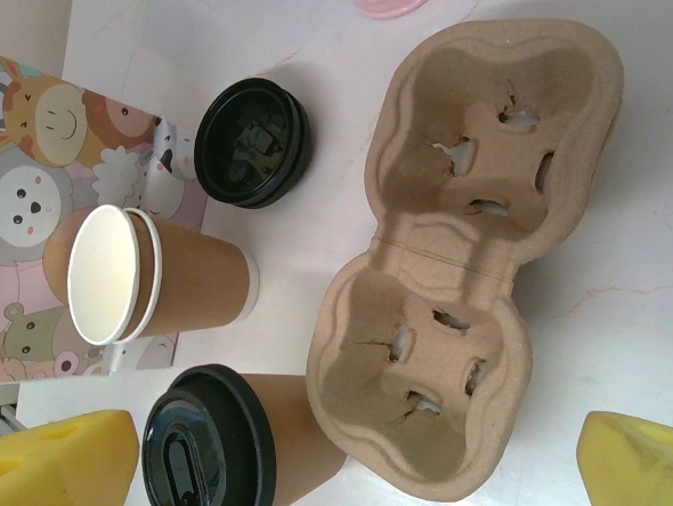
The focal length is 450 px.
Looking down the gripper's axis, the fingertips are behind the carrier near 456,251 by 10.9 centimeters.
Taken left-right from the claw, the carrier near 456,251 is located 4.3 centimeters to the right.
